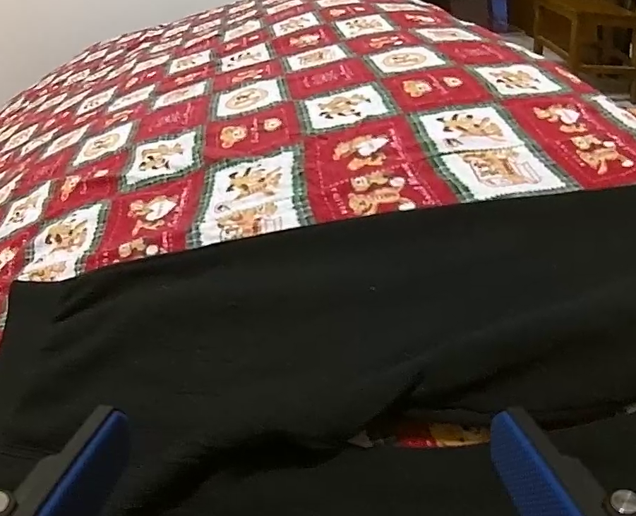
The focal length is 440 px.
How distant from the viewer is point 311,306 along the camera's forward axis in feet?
0.762

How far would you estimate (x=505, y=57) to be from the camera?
0.449 m

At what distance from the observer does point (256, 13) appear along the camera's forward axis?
0.841 meters

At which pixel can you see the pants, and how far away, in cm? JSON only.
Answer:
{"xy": [392, 313], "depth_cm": 21.6}

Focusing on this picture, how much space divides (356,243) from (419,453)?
0.135 m

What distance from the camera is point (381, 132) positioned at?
0.359 m

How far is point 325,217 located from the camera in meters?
0.295

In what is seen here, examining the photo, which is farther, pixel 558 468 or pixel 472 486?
pixel 472 486

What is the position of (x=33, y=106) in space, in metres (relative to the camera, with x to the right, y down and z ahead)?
(-0.697, -0.390, 0.859)

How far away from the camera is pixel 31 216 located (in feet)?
1.314

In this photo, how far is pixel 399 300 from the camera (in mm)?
222

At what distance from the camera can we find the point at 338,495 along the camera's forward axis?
15.4 centimetres

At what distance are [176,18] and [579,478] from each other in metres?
2.156

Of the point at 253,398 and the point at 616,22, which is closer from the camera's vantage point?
the point at 253,398

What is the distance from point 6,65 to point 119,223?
197.3 cm

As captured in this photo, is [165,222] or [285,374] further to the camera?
[165,222]

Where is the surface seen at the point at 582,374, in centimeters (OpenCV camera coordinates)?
(11.8, 5.0, 16.2)

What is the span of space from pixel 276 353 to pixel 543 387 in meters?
0.130
